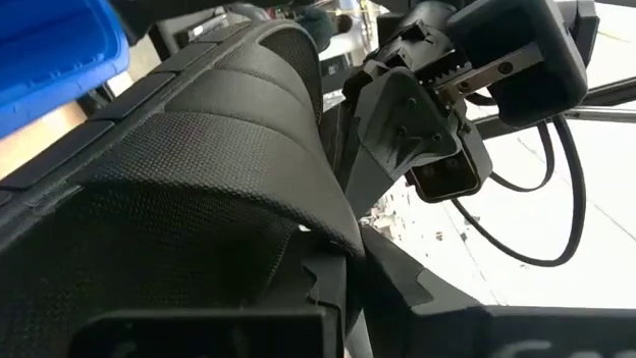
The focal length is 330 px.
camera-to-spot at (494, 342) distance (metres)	0.04
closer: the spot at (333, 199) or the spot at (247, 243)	spot at (333, 199)
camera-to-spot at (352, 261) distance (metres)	0.09
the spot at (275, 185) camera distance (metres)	0.07
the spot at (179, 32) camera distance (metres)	0.51
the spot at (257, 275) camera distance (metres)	0.13
